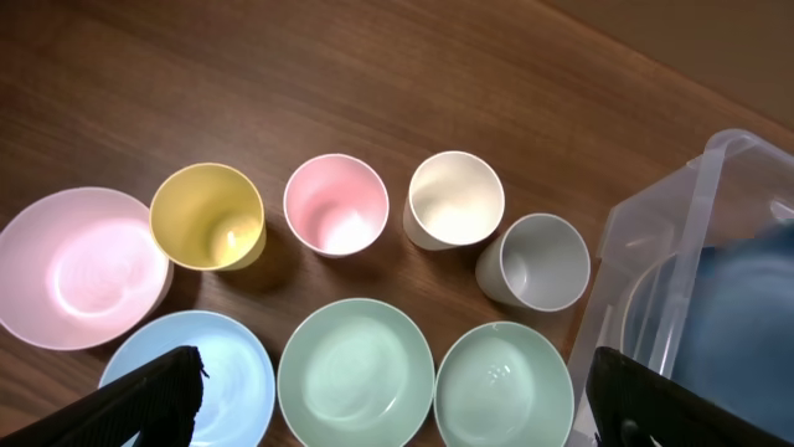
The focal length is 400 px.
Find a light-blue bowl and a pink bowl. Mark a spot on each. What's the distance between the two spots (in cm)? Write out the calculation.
Light-blue bowl: pixel (223, 365), depth: about 33.3 cm
Pink bowl: pixel (81, 268), depth: about 33.3 cm
Gap across the image: about 14.5 cm
Depth gap = 33.3 - 33.3 = 0.0 cm
Total distance = sqrt(gap across the image^2 + depth gap^2) = sqrt(14.5^2 + 0.0^2) = 14.5 cm
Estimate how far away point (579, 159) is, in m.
0.438
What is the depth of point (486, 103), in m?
0.436
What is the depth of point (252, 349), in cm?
33.6
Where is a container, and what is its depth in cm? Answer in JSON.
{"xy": [695, 198], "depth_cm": 29.3}
